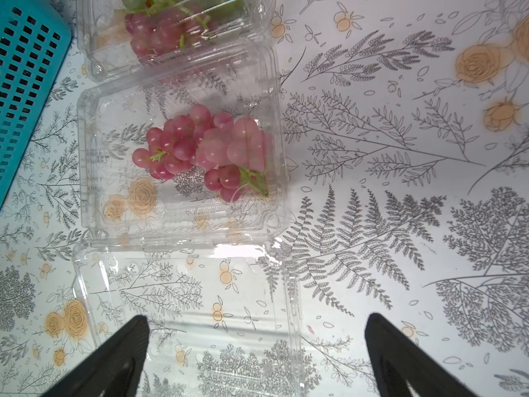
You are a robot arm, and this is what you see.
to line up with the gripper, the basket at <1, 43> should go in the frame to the right.
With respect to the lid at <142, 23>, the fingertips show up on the right side of the frame.
